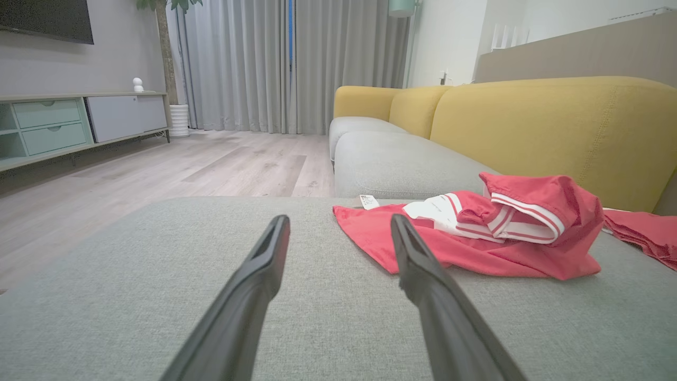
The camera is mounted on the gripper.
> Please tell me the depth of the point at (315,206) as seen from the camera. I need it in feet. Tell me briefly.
1.5 feet or so.
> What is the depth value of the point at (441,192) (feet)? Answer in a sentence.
The camera is 2.3 feet from the point at (441,192).
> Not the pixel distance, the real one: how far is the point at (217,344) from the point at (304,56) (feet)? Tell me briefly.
Somewhere around 12.9 feet.
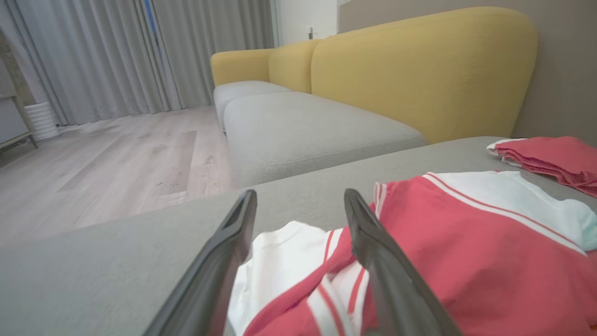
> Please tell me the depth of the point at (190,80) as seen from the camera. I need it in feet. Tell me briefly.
10.4 feet or so.
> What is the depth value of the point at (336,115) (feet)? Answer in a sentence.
The camera is 2.7 feet from the point at (336,115).
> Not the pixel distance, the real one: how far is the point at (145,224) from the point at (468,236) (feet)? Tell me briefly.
Somewhere around 1.2 feet.
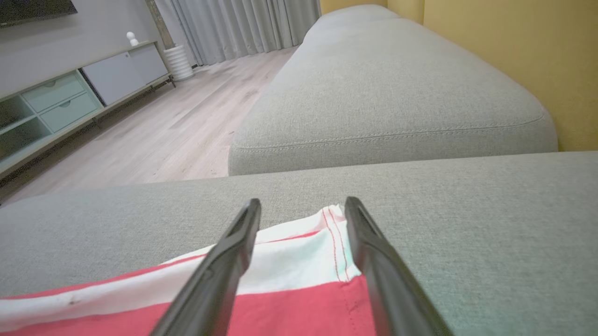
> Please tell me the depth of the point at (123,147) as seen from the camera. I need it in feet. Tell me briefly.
5.0 feet or so.
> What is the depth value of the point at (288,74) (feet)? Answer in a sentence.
The camera is 2.1 feet from the point at (288,74).
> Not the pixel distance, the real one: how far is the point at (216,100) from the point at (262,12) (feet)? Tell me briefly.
Somewhere around 6.1 feet.
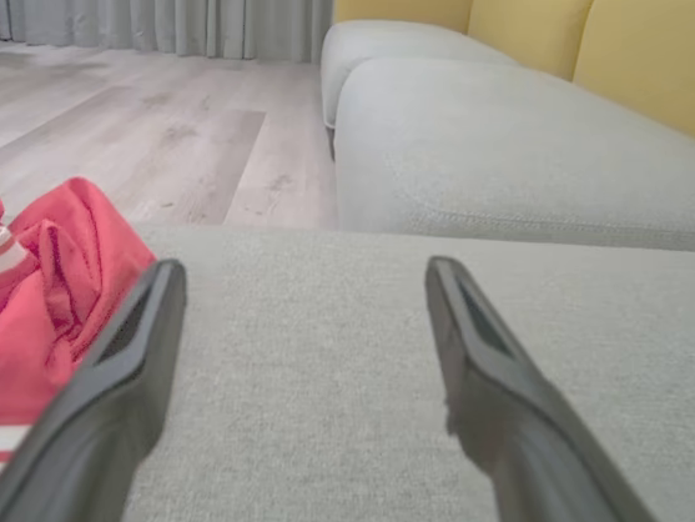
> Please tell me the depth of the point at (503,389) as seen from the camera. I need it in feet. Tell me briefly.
0.3 feet or so.
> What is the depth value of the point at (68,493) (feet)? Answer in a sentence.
The camera is 0.2 feet from the point at (68,493).
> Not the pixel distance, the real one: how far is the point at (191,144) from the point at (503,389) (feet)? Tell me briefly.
Somewhere around 6.4 feet.
